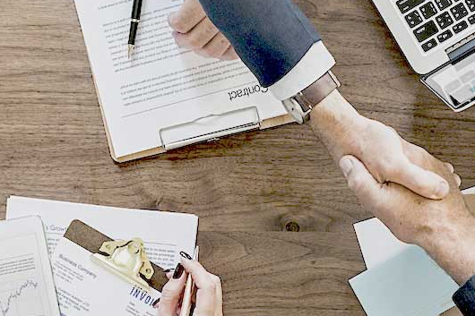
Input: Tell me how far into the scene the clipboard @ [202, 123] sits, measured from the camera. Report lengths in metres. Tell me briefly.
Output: Estimated at 1.38 m.
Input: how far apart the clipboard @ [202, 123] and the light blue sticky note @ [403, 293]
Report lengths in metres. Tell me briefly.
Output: Roughly 0.30 m.
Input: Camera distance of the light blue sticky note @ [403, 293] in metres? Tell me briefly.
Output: 1.38 m from the camera.
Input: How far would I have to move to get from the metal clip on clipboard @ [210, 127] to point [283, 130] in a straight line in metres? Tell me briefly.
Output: Around 0.08 m.
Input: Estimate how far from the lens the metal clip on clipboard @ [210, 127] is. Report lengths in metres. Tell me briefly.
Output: Around 1.38 m.
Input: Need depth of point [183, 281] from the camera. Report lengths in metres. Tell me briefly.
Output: 1.37 m, roughly.
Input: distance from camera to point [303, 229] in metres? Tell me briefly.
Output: Around 1.39 m.
